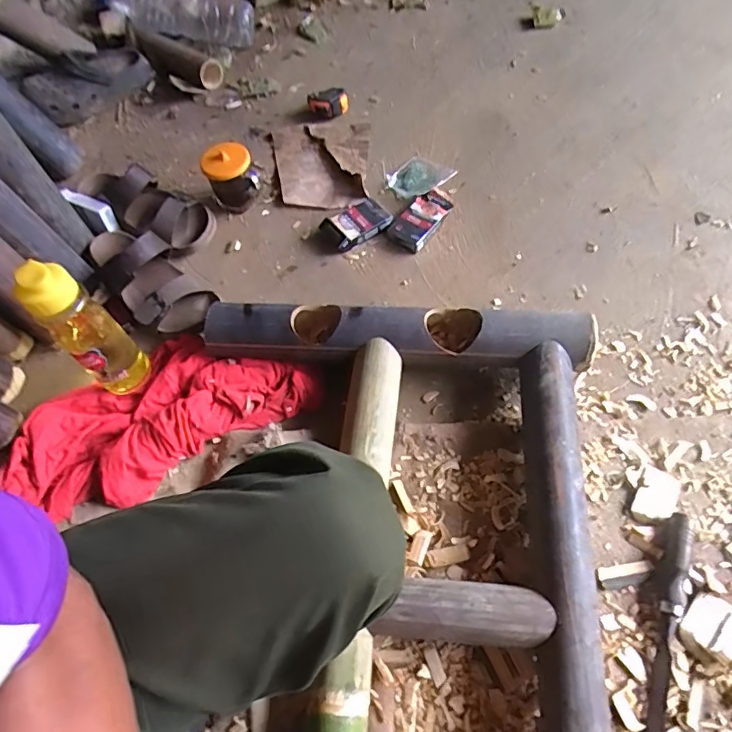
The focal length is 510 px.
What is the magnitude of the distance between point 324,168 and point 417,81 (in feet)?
0.91

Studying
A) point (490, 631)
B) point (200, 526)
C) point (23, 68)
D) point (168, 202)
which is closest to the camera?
point (200, 526)

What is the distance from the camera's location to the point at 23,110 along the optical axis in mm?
792

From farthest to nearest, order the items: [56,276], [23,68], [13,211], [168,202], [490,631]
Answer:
[23,68], [168,202], [13,211], [56,276], [490,631]

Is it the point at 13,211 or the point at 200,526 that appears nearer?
the point at 200,526

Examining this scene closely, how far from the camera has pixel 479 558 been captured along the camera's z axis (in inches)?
22.42

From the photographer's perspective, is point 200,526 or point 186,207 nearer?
point 200,526

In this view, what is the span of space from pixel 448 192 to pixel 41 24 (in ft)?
2.50

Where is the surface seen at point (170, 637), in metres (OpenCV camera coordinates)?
(-0.113, 0.157, 0.295)

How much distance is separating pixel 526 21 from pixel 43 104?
963 mm

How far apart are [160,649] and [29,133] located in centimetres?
86.4

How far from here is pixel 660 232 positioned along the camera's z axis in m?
0.79

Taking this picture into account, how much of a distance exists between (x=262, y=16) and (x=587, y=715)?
1271mm

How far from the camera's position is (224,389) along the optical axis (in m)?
0.67

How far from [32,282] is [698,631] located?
76.9 centimetres

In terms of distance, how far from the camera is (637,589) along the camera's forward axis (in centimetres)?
54.9

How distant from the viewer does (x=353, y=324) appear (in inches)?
25.60

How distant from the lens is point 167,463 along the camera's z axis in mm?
640

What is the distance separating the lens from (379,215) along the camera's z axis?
81.3 centimetres

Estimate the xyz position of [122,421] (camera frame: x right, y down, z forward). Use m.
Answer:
(-0.316, 0.072, 0.662)

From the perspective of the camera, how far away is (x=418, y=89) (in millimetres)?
968

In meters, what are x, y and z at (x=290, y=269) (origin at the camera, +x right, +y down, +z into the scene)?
(-0.117, -0.150, 0.799)

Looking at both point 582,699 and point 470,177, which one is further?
point 470,177
